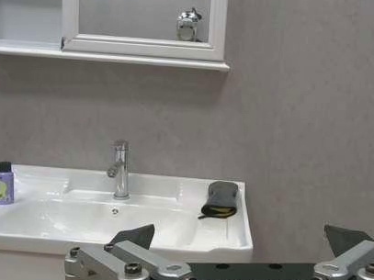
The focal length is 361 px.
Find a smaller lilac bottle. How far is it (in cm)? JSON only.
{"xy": [6, 184], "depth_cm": 98.4}
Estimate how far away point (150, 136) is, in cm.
115.2
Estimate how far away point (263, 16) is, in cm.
107.7
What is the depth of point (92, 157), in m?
1.170
